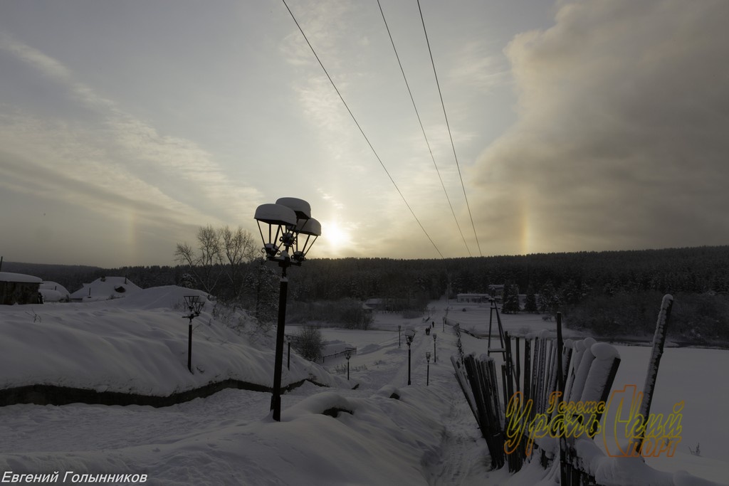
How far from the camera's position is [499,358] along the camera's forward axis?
43.3 meters

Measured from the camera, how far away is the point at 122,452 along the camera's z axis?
4453 millimetres

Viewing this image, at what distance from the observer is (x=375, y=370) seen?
3102 cm

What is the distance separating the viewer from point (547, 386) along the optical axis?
569 centimetres

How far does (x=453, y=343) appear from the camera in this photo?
1911 inches

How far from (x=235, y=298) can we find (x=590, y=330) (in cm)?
6320

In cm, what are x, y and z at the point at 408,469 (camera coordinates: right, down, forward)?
(79, 408, 711)

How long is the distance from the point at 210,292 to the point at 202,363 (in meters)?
30.4

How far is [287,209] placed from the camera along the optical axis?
7.41 meters

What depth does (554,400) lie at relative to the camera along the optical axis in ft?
16.4

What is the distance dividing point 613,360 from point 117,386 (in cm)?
1138

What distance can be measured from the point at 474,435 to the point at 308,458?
7.37 meters

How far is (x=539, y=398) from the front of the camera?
5992 mm

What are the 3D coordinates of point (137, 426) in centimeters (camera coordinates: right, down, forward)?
(-473, 382, 820)

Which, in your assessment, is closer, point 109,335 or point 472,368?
point 472,368

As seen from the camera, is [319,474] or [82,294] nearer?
[319,474]

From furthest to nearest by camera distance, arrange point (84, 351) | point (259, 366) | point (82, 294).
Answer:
1. point (82, 294)
2. point (259, 366)
3. point (84, 351)

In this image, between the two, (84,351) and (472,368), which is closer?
(472,368)

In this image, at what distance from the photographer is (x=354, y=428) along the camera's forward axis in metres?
7.84

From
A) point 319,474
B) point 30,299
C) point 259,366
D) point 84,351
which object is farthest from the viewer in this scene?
point 30,299

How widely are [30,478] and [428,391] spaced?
16.1 metres

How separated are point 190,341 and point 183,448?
986 centimetres

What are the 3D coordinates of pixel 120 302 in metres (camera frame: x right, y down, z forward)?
(-21.13, 5.12, 34.19)
